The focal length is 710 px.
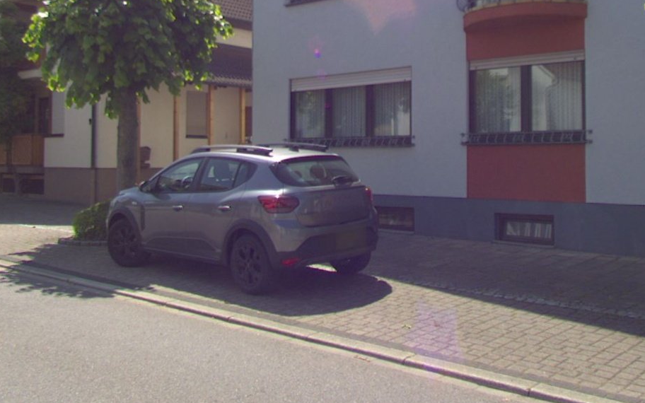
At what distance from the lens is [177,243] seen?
28.1ft

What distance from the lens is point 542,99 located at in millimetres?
10914

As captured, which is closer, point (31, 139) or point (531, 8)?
point (531, 8)

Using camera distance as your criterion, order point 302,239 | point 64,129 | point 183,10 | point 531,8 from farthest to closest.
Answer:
point 64,129 > point 183,10 > point 531,8 > point 302,239

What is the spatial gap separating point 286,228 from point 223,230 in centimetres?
92

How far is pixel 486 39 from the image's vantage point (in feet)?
36.2

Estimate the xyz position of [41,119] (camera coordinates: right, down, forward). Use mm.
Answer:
(-9397, -2681, 23483)

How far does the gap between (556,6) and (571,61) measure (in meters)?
0.90

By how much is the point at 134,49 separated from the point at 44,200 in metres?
13.9

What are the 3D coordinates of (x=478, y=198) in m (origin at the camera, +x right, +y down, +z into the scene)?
(2.48, -0.06, 11.24)

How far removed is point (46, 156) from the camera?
2051cm

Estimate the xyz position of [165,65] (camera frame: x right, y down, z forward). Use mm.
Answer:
(-2671, -2249, 11858)

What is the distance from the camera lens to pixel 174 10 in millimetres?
12162

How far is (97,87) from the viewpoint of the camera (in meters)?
11.1

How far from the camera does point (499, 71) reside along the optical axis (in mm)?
10974

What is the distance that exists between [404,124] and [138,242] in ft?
18.1

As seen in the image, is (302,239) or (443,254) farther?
(443,254)

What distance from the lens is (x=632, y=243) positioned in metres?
9.74

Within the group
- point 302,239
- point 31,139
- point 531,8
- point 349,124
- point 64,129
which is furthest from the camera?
point 31,139

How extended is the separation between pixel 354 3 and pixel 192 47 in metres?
3.07

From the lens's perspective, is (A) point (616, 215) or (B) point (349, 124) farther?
(B) point (349, 124)

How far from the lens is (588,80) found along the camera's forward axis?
32.7ft

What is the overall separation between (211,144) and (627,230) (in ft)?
46.1
